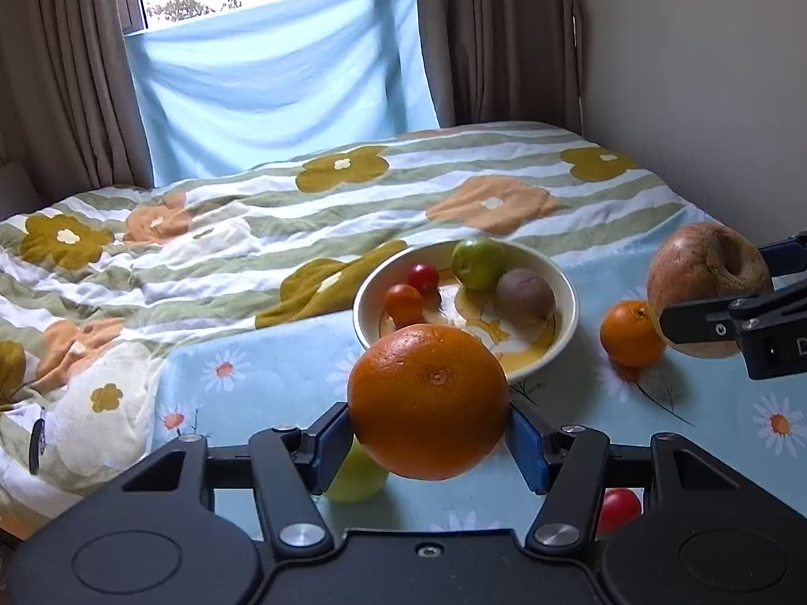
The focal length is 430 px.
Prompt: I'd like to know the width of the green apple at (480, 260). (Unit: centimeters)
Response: roughly 5.2 cm

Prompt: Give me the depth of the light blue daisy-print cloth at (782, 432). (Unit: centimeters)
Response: 26.4 cm or so.

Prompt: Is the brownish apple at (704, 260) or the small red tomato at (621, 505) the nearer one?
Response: The brownish apple is closer to the camera.

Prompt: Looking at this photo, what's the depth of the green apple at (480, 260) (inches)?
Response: About 15.8 in from the camera.

